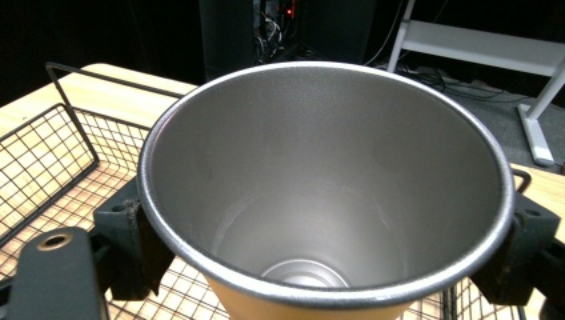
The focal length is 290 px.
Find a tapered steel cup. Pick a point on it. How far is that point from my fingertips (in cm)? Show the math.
Where the fingertips would meet: pixel (304, 182), depth ~ 11.2 cm
Tapered steel cup: pixel (327, 194), depth ~ 12.5 cm
Forward = object depth - fingertip depth = 12.5 - 11.2 = 1.3 cm
Right of the fingertips ~ 1.1 cm
Down from the fingertips ~ 0.6 cm
Straight-line distance = sqrt(forward**2 + right**2 + down**2) = sqrt(1.3**2 + 1.1**2 + 0.6**2) = 1.8 cm
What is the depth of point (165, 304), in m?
0.215
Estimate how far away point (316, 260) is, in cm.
14.4
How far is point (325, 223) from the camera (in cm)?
13.3
